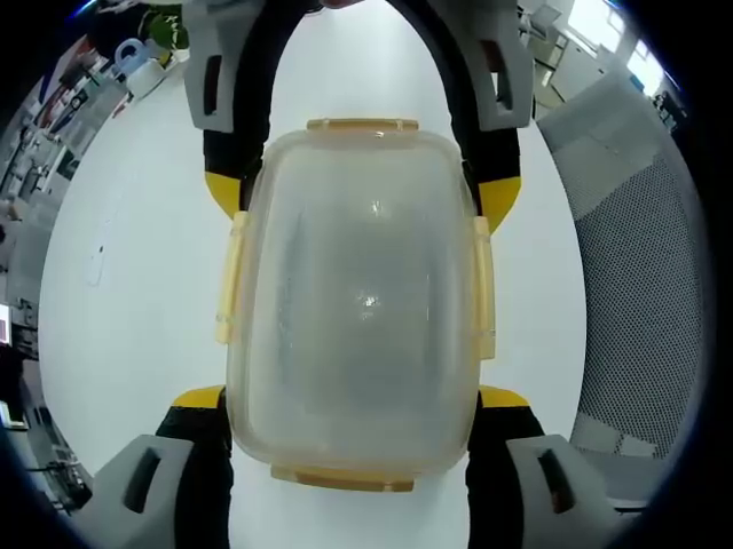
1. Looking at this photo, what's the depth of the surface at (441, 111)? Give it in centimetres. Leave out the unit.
20.5
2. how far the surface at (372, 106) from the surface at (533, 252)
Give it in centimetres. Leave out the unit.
21.0
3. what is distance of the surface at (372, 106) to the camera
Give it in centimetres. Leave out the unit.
20.9
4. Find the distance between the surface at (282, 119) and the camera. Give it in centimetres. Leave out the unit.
21.2
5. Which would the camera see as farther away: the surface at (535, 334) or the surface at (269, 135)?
surface at (269, 135)
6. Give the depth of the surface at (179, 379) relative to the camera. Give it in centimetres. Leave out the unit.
15.7
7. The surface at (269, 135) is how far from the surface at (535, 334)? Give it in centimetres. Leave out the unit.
30.6
